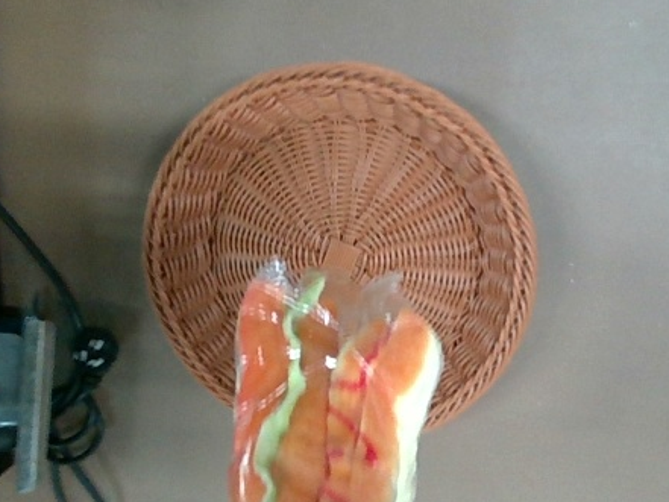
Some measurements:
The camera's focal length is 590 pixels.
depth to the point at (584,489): 501mm.
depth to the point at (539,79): 426mm.
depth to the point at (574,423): 488mm.
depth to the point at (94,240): 518mm.
